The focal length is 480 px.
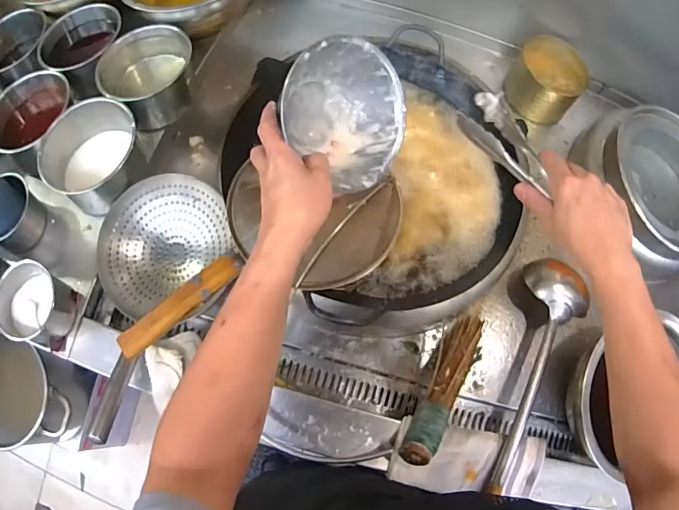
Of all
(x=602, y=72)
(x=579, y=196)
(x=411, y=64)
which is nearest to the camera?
(x=579, y=196)

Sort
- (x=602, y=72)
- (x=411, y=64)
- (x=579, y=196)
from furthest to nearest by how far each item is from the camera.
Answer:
(x=602, y=72) → (x=411, y=64) → (x=579, y=196)

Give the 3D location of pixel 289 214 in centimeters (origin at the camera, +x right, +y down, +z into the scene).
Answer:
(-4.4, -3.6, 42.2)

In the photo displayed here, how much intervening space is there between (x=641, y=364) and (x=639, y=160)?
2.222 feet

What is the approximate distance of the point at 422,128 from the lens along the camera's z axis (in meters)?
0.728

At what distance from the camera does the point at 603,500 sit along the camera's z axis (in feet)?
2.152

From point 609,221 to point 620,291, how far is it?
2.67 inches

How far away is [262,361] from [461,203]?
1.435ft

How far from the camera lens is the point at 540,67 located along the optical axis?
856 mm

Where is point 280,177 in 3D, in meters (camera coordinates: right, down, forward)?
(-0.054, -0.071, 0.434)

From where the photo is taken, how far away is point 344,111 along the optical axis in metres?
0.584

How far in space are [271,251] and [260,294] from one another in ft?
0.130

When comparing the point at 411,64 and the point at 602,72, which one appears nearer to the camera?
the point at 411,64

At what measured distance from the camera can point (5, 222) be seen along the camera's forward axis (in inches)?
25.46

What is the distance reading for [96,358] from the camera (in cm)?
68.0

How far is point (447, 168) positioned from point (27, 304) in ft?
2.335

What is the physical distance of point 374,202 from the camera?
2.100 feet

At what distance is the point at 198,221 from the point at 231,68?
1.283ft

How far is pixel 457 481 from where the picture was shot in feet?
2.100

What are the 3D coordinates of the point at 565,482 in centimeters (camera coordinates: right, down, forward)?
(38.3, 38.0, 67.9)

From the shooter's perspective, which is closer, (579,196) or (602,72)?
(579,196)

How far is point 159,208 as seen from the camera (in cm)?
75.6
